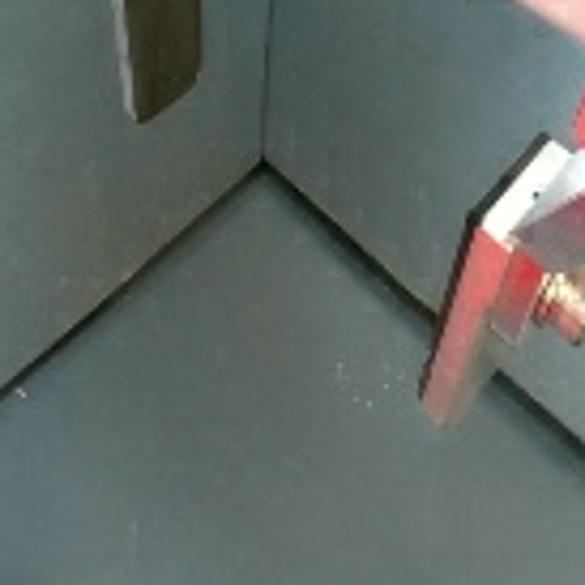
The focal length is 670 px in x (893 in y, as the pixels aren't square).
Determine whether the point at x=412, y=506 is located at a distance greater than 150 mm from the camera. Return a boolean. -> True
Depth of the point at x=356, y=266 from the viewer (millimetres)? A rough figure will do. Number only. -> 391
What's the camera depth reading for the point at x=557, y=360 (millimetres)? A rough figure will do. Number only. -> 337
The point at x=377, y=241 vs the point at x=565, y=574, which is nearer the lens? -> point at x=565, y=574
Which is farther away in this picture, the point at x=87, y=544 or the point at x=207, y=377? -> point at x=207, y=377
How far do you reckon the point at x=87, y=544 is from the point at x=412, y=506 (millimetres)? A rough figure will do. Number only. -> 152
